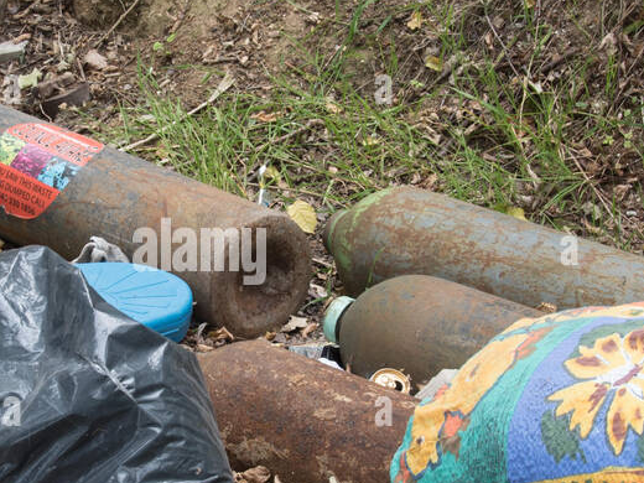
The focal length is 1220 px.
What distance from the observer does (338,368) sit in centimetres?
381

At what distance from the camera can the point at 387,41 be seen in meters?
5.79

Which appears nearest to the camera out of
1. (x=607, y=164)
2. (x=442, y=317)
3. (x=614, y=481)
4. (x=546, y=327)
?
(x=614, y=481)

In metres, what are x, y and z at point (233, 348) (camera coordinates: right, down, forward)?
(-0.28, 0.34, 3.78)

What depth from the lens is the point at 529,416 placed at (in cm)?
284

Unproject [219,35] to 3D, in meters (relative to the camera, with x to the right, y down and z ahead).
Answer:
(-0.51, -1.02, 6.07)

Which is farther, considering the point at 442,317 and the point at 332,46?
the point at 332,46

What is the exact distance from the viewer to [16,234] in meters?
4.92

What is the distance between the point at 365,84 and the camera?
575 centimetres

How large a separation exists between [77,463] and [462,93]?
320 centimetres

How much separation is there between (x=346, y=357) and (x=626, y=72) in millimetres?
1995

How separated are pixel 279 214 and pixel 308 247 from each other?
0.75 feet

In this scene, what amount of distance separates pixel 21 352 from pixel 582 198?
113 inches

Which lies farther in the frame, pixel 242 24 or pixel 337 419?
pixel 242 24

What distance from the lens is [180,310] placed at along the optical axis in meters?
4.08

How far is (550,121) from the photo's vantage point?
5300 mm

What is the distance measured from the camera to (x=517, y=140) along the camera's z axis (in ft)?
17.4

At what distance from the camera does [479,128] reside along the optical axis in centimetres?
545

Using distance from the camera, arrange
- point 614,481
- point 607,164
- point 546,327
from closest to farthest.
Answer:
point 614,481, point 546,327, point 607,164

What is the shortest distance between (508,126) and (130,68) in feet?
6.40

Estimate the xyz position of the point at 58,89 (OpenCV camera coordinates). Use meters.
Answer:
(-1.30, -0.75, 5.97)

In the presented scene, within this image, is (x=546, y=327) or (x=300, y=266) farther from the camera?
(x=300, y=266)

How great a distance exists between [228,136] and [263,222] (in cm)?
116
